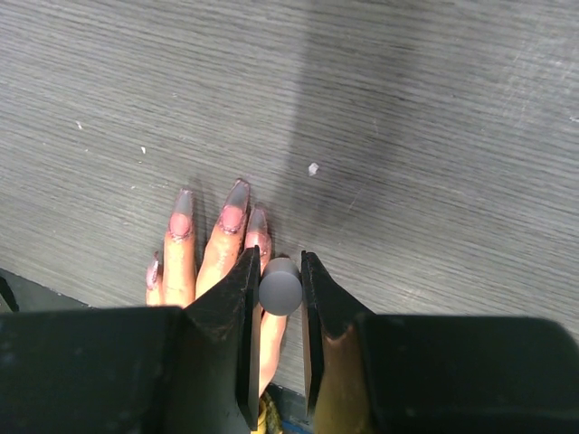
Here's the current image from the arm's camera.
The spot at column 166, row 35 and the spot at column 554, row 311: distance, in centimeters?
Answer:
18.1 cm
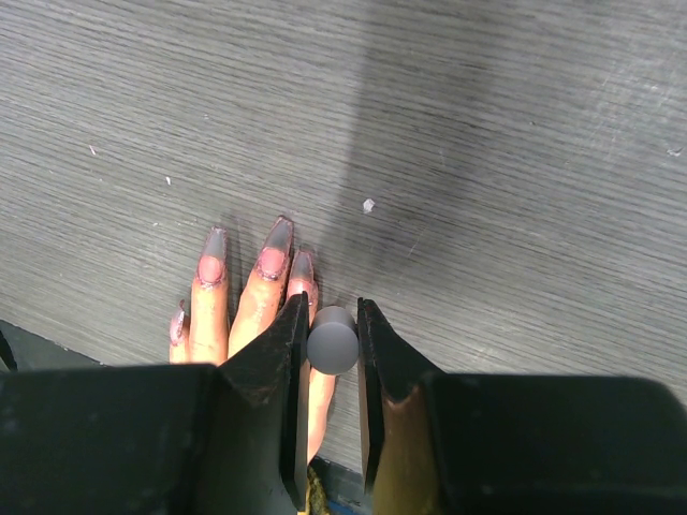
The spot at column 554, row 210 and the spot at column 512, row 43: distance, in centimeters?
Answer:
4.7 cm
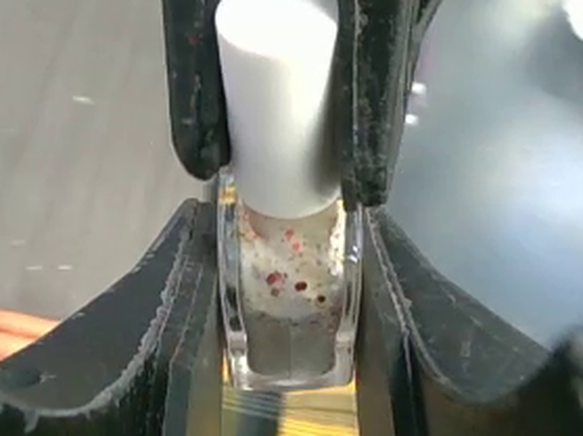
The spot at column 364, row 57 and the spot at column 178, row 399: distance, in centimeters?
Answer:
4.4 cm
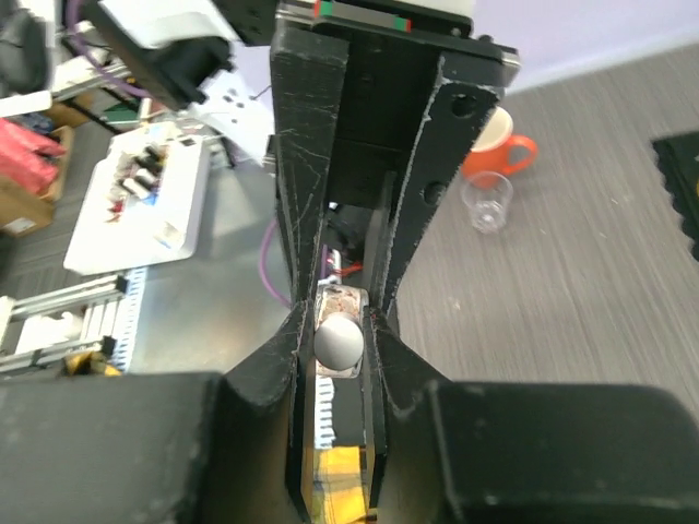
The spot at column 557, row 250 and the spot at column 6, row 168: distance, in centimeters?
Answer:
268.8 cm
